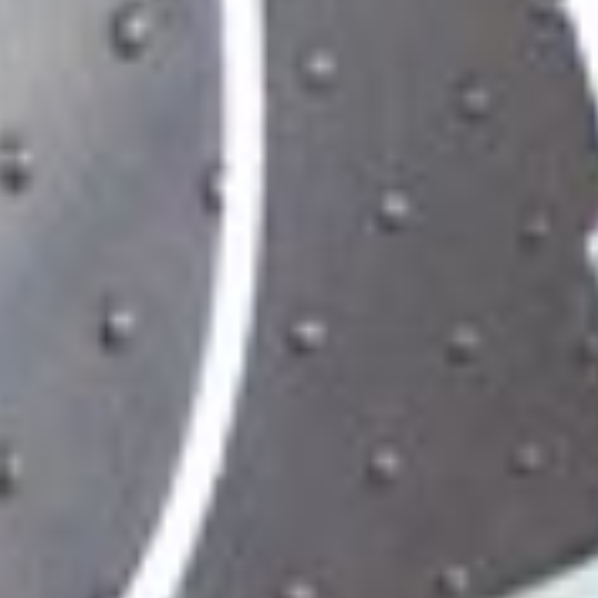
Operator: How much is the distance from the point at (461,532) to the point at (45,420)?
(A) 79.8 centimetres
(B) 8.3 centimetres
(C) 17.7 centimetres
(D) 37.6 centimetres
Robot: (B)
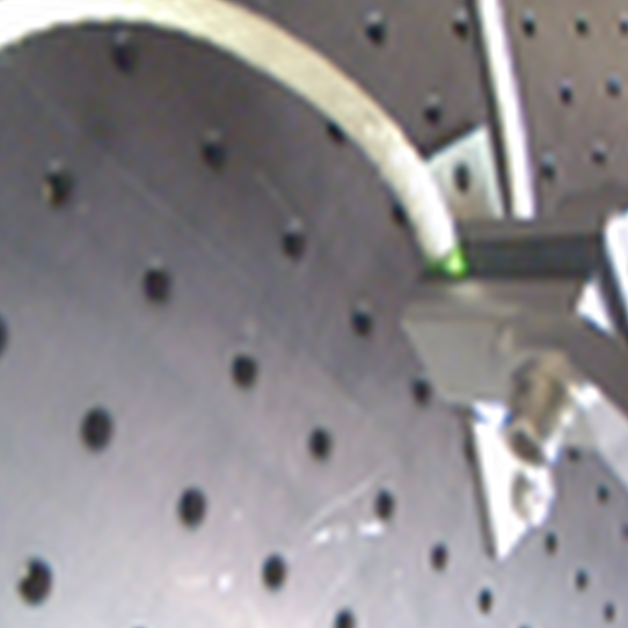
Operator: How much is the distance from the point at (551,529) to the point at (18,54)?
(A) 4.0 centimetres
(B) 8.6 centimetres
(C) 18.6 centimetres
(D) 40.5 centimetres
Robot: (C)
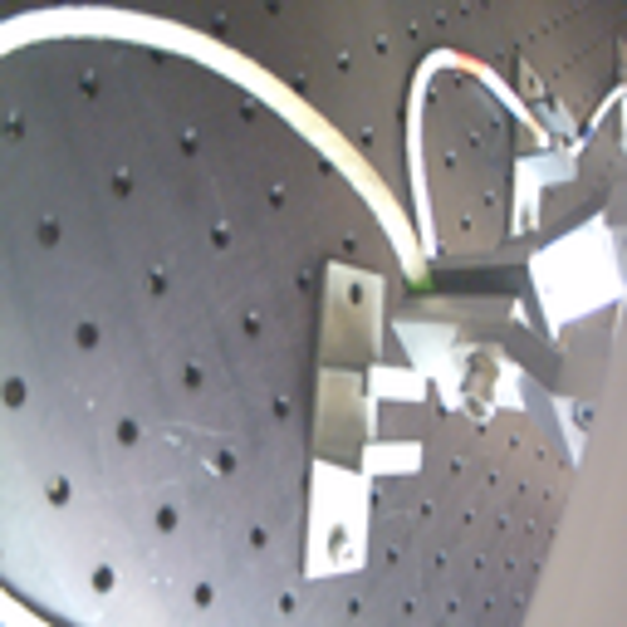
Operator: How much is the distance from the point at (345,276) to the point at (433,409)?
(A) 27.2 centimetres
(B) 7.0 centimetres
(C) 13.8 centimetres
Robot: (B)
